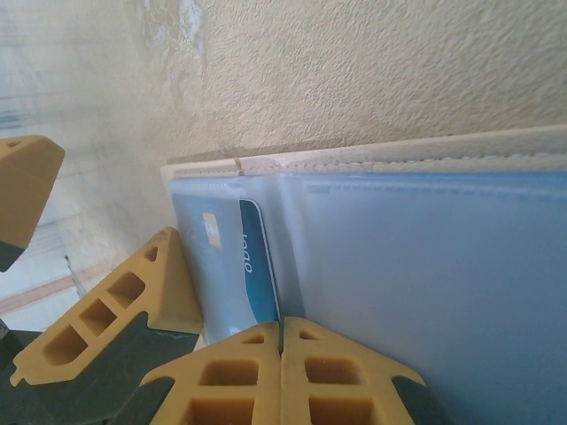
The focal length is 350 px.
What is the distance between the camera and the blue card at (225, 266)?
11.3 cm
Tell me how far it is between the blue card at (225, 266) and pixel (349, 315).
4.7 cm
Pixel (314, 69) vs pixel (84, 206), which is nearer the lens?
Pixel (314, 69)
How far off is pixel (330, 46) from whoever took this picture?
6.6 cm
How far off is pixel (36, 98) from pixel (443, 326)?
40.1 cm
